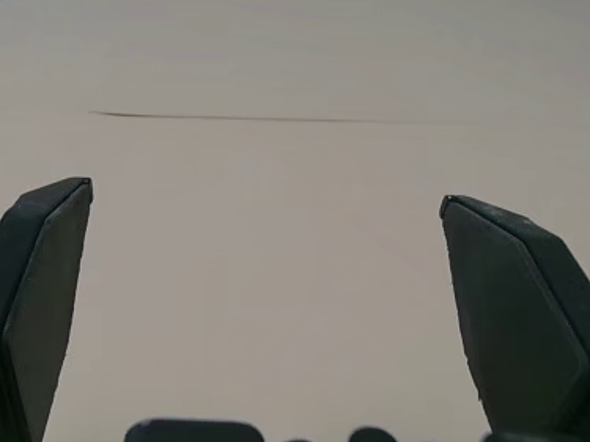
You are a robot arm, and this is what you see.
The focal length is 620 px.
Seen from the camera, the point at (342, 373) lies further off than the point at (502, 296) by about 114 millimeters.
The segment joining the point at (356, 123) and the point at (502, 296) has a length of 285 millimeters.
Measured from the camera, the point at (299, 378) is 216 millimeters away.
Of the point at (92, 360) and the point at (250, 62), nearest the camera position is the point at (92, 360).
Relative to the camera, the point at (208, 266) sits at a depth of 264 millimeters.
